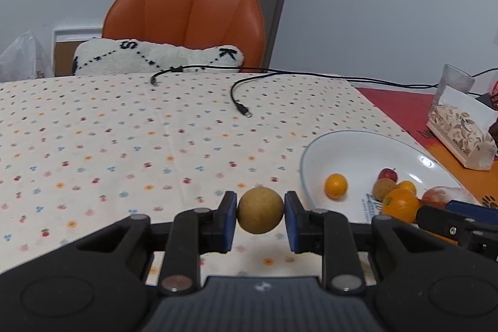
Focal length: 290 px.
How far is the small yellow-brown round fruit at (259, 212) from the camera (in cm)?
14.8
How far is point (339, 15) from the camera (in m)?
1.287
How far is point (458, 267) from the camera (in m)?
0.055
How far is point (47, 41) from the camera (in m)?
1.243
